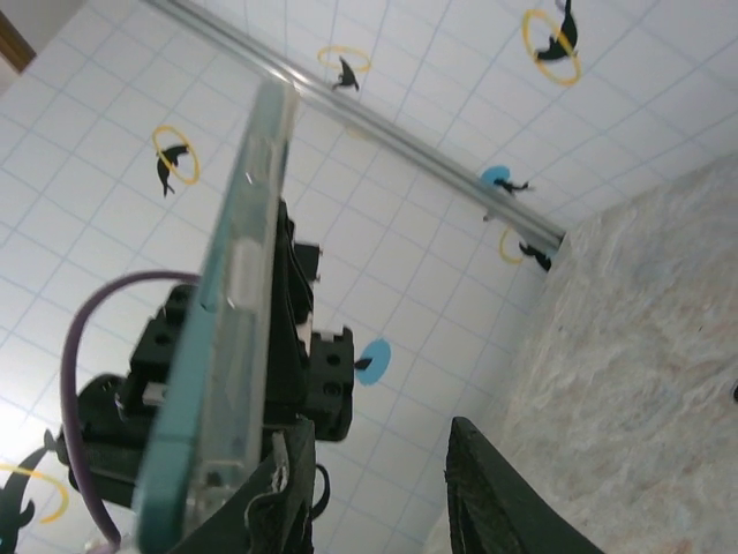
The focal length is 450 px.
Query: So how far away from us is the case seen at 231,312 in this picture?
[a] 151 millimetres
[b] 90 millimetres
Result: [b] 90 millimetres
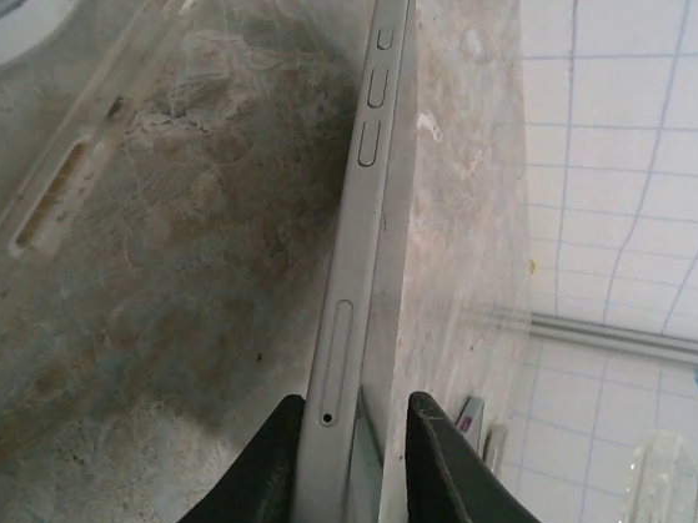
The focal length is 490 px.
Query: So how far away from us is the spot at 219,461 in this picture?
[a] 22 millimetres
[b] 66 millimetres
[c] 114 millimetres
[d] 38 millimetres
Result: [c] 114 millimetres
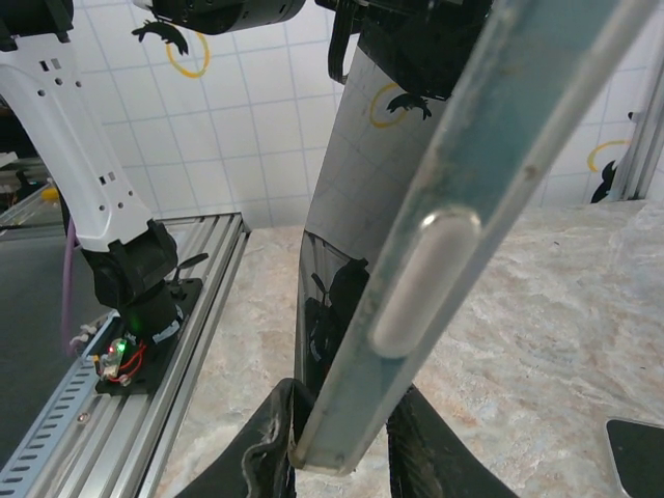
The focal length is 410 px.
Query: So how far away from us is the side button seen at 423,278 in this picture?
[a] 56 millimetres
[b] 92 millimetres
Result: [a] 56 millimetres
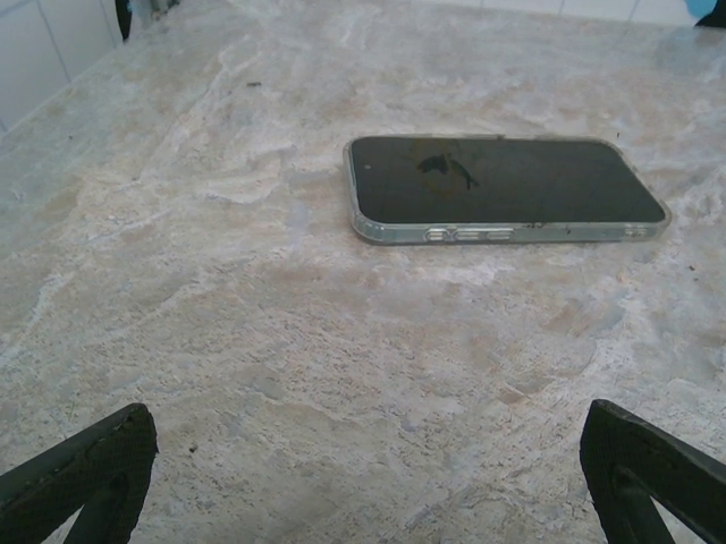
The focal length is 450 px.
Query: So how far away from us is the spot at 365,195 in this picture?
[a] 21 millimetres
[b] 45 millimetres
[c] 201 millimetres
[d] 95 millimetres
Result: [c] 201 millimetres
